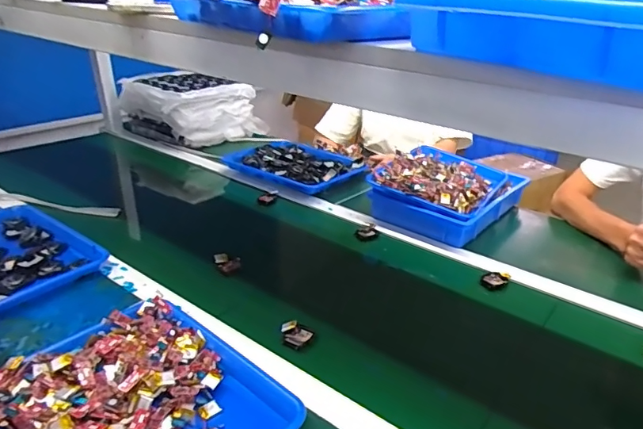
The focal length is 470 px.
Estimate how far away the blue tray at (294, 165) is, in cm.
126.2
